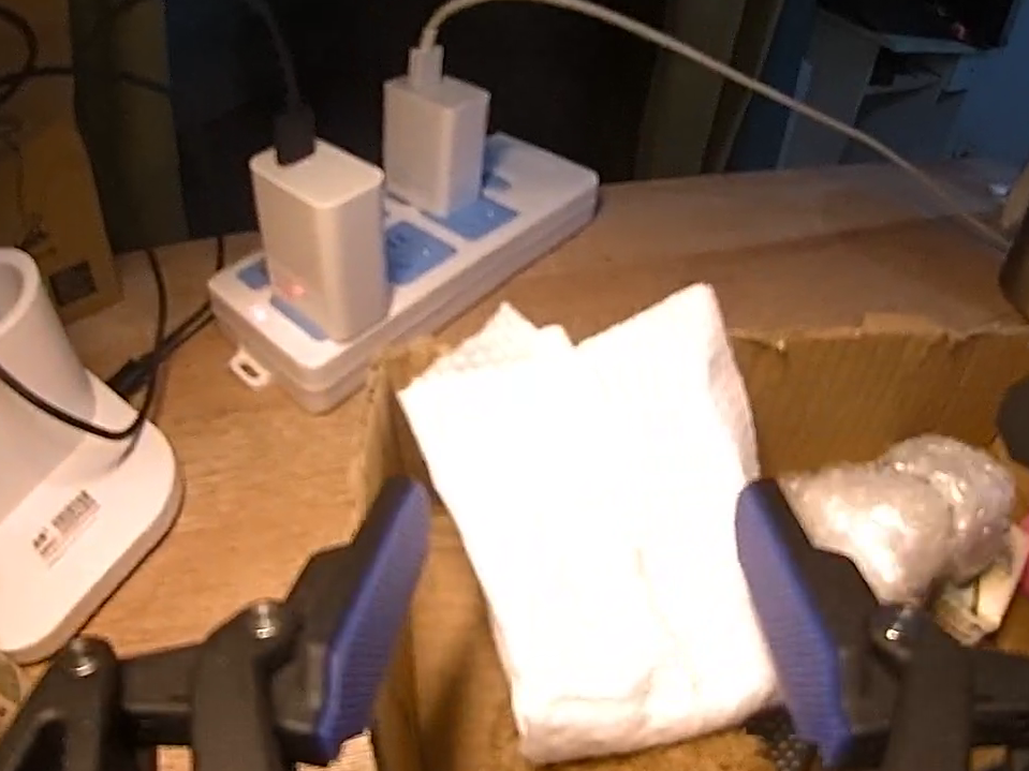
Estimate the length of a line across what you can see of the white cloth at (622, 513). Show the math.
Real span ≈ 6.8 cm
Edges: (472, 561), (757, 472)
Span in pixels = √((757 − 472)² + (561 − 472)²) = 299 px
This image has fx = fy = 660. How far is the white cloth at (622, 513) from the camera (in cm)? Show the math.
Depth = focal length × real span ÷ span in pixels = 660 × 6.8 ÷ 299 = 15.0 cm
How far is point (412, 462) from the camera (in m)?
0.177
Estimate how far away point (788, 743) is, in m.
0.141
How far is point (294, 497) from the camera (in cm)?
20.1
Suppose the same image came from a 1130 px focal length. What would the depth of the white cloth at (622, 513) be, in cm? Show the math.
Depth = focal length × real span ÷ span in pixels = 1130 × 6.8 ÷ 299 = 25.7 cm
